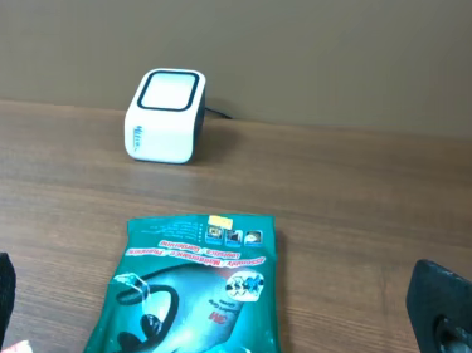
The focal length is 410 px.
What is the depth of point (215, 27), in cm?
59.1
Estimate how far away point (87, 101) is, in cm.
69.0
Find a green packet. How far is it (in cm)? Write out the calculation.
Location: (191, 299)
Endpoints: (108, 285), (275, 285)
Span in the image = 275 − 108 = 167 px
True span ≈ 12.7 cm
Distance = focal length × true span / span in the image = 410 × 12.7 / 167 = 31.2 cm
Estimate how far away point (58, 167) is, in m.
0.51
